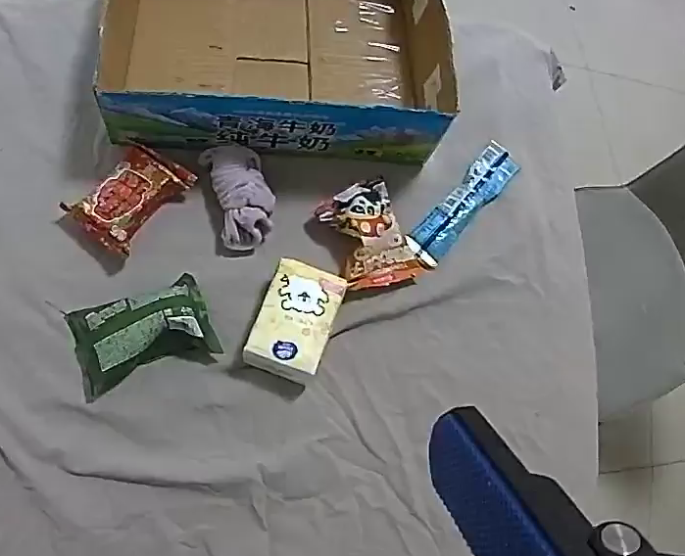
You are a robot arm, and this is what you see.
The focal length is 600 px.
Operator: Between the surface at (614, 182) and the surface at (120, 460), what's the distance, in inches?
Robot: 60.4 inches
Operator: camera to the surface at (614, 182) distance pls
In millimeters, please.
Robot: 1578 millimeters
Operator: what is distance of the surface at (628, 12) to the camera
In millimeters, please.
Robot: 1877 millimeters
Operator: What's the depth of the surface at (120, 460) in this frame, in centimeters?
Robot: 46.2 centimeters
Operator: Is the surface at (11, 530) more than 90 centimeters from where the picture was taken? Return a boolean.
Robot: false
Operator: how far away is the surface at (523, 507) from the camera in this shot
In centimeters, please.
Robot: 9.3 centimeters
